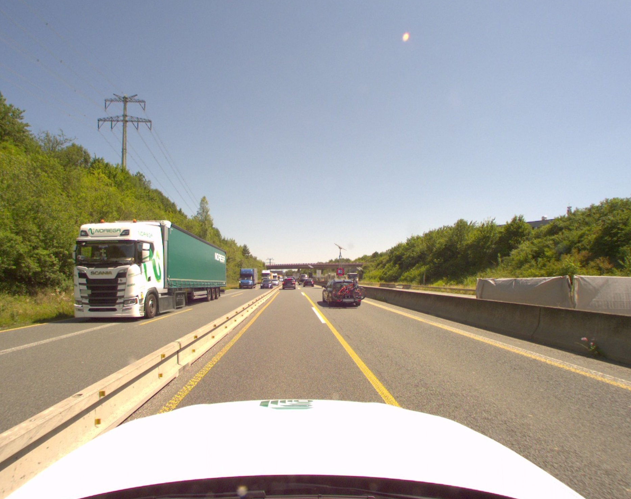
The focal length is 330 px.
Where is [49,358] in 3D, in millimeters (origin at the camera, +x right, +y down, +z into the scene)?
(-5259, 2109, 5784)

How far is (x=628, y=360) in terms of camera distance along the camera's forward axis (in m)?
6.16

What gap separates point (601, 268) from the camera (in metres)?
35.1

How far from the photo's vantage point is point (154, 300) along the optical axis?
500 inches

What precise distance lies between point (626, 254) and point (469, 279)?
19.2 m

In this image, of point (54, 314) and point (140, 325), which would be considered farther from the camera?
point (54, 314)

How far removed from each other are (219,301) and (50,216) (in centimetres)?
1048

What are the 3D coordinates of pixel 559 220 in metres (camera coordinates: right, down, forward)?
(32.66, -3.62, 48.76)

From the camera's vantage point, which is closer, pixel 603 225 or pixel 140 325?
pixel 140 325

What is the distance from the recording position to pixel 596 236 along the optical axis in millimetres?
37091

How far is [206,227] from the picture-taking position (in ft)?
202

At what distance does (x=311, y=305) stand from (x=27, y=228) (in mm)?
14371

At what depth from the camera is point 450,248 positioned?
232 ft

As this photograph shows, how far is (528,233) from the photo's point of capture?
185ft

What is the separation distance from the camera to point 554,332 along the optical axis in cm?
790

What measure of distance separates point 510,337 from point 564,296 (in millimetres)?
4802

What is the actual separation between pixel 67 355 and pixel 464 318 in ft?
37.6

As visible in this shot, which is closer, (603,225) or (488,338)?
(488,338)

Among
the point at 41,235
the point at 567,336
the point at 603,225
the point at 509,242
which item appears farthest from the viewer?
the point at 509,242

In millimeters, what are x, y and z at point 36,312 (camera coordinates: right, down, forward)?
(-10981, 2426, 11624)

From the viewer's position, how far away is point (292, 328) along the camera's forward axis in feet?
32.4

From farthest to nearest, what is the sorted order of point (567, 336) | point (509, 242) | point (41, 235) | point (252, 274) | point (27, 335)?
point (509, 242)
point (252, 274)
point (41, 235)
point (27, 335)
point (567, 336)

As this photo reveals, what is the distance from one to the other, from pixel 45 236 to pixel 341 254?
38682 mm
